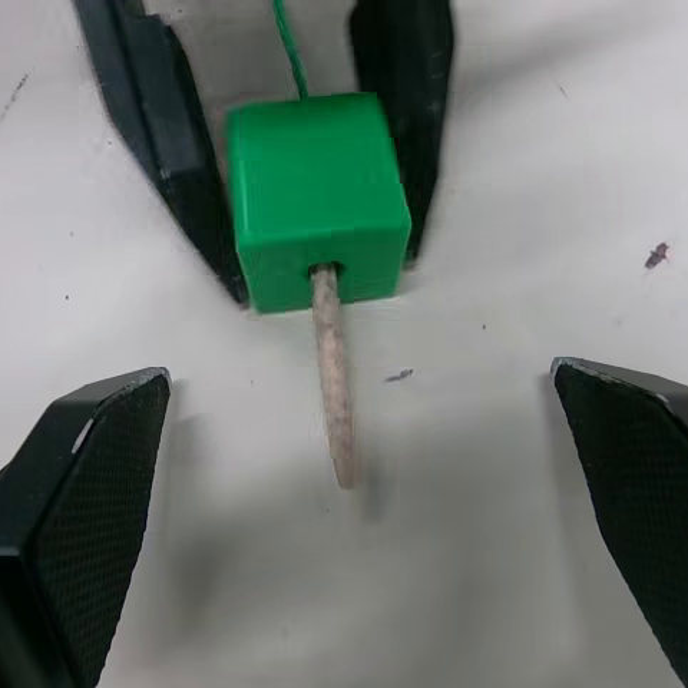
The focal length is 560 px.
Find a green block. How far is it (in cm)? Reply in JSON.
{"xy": [313, 164], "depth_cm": 9.4}
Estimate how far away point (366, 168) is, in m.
0.093
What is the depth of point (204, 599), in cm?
9.5
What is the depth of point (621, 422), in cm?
7.9
